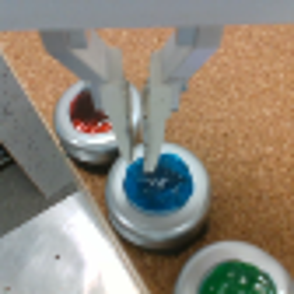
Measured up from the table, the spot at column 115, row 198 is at 4.0 cm.
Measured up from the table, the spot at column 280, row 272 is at 3.2 cm.
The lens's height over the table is 25.1 cm.
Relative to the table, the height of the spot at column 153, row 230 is 3.8 cm.
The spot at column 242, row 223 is 0.0 cm above the table.
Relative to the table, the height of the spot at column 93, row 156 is 2.6 cm.
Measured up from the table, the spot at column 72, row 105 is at 4.0 cm.
